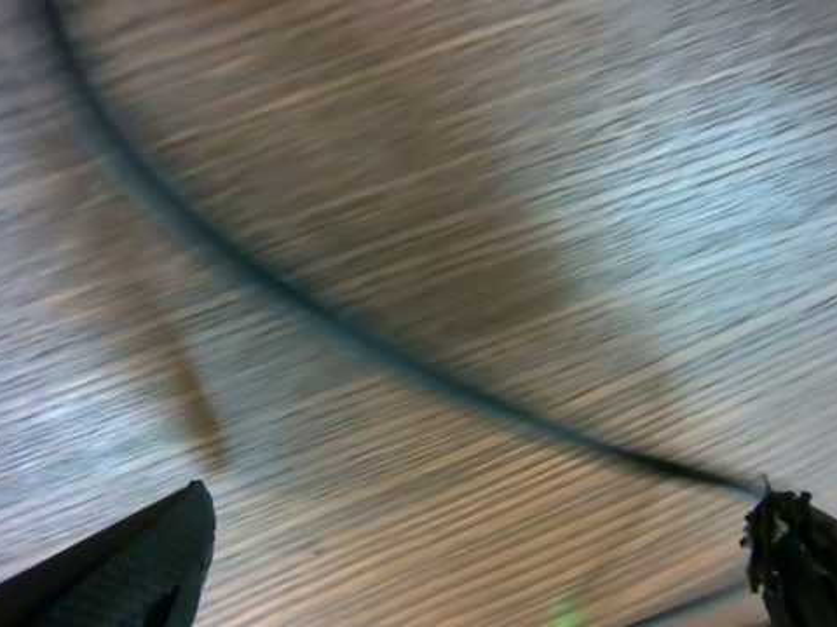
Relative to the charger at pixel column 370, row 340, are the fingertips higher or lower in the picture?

Lower.

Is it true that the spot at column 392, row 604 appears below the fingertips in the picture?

Yep.

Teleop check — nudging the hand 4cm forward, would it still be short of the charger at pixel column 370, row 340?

Nope.

